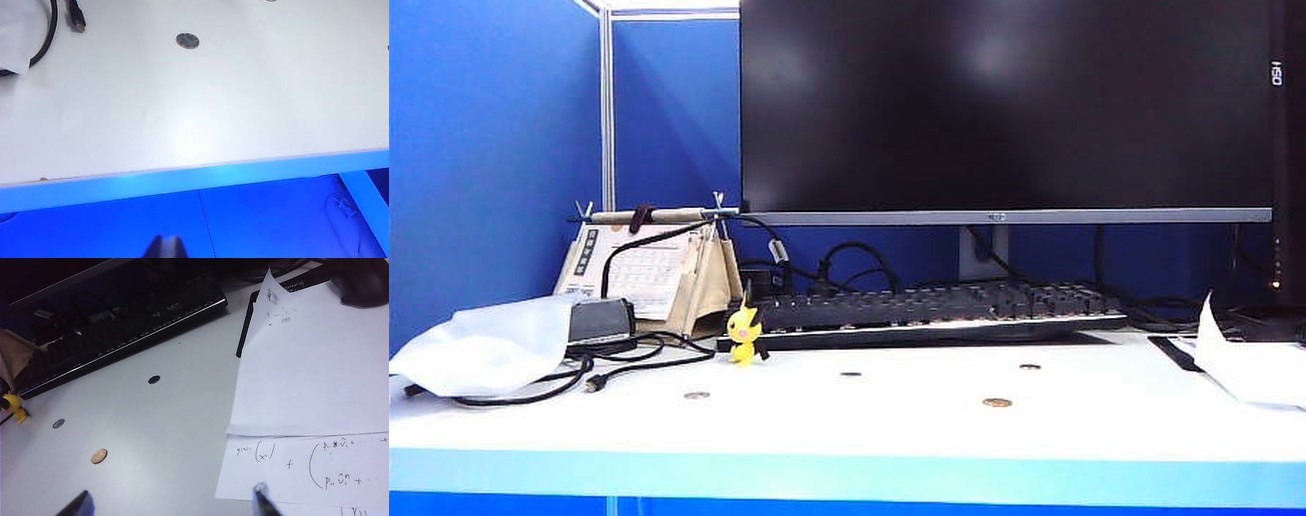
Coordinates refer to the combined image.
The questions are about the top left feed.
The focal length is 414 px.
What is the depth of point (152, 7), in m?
0.355
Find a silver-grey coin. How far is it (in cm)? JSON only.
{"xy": [188, 40], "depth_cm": 33.4}
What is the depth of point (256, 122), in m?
0.287
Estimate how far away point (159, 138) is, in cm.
25.7
